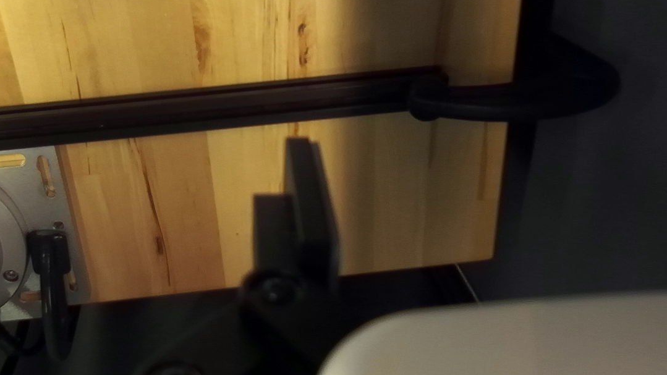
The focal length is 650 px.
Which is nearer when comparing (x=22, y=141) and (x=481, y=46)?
(x=22, y=141)

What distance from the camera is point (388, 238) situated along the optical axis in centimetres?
46.5

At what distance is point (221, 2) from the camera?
1.184ft

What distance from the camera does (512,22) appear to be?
0.40 metres

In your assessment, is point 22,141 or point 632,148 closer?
point 22,141

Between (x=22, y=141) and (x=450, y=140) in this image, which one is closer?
(x=22, y=141)

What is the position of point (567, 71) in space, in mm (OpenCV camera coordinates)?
(136, -69, 410)

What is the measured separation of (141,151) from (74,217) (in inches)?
2.64

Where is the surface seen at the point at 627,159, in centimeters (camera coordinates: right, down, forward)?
(18.7, -1.9, 45.7)

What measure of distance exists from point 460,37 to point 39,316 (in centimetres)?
33.0

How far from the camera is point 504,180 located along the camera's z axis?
476 millimetres

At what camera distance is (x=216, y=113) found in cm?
38.1

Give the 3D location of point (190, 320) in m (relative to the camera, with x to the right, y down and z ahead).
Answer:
(-0.112, 0.104, 0.502)

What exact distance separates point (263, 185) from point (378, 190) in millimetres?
77

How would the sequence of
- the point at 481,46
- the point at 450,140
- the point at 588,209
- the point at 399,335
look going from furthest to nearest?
the point at 588,209
the point at 450,140
the point at 481,46
the point at 399,335

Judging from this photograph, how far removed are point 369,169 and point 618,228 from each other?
0.17 m

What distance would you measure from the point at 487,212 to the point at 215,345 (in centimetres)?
39.1

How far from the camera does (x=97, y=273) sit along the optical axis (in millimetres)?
431

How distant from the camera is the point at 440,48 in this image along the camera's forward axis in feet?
1.32

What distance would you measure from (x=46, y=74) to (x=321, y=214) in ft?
0.99

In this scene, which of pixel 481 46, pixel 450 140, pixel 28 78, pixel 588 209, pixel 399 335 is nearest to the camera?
pixel 399 335

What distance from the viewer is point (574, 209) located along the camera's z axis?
0.51m

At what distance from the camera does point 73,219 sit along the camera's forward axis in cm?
40.7
